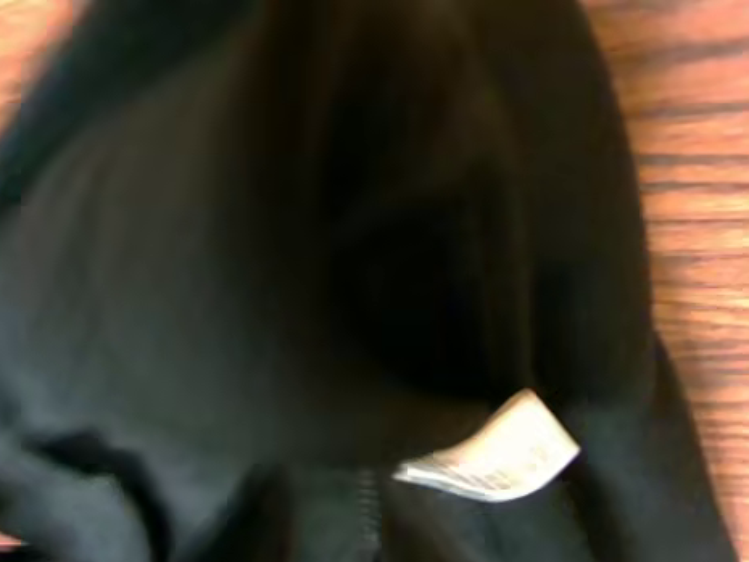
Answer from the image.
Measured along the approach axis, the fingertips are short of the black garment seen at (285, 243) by 28 mm.
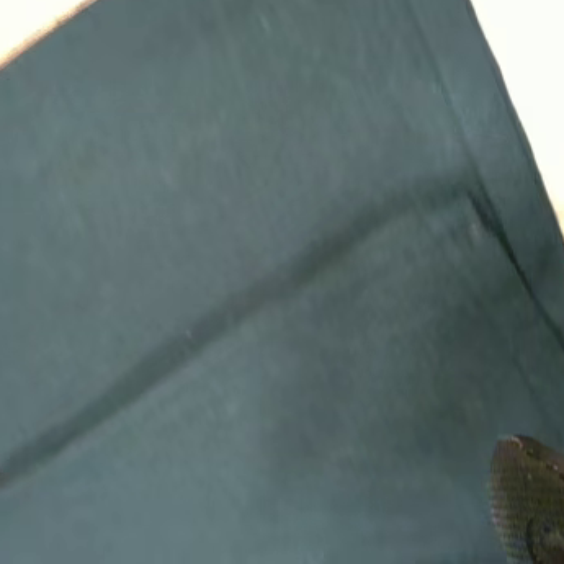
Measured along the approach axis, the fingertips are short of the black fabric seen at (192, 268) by 159 mm.
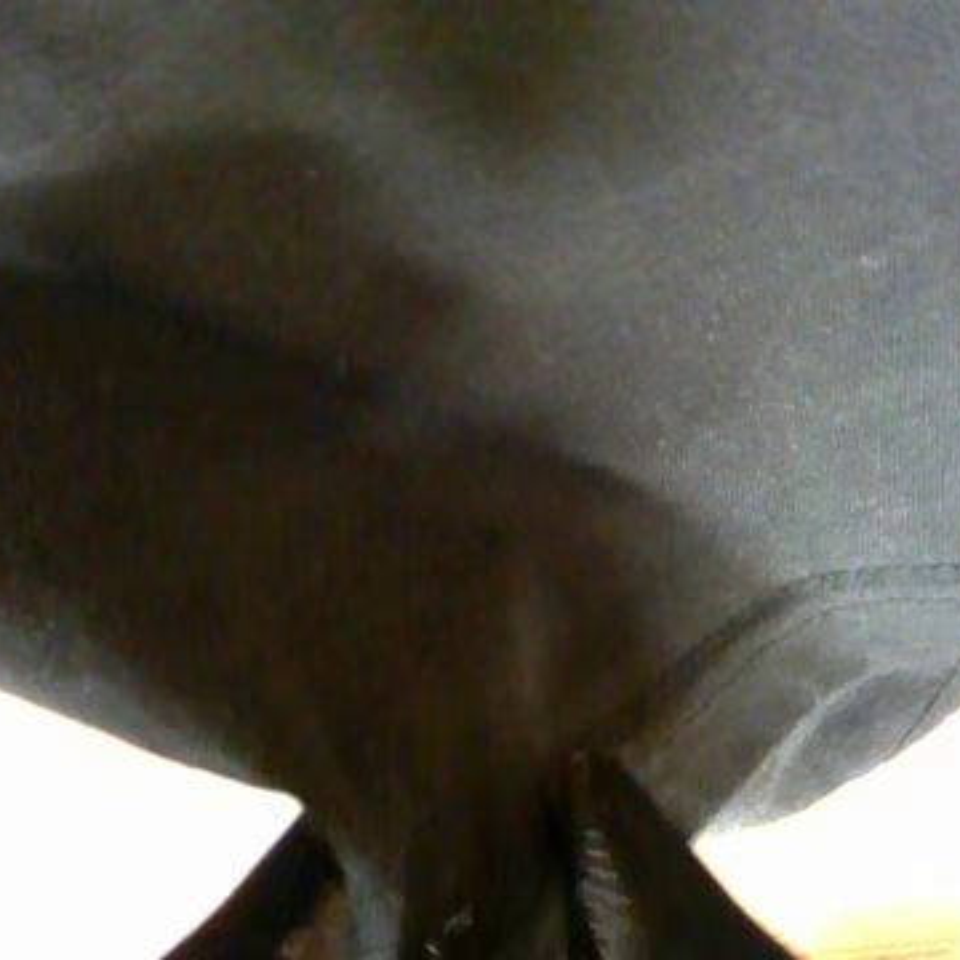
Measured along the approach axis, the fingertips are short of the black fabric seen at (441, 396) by 41 mm.
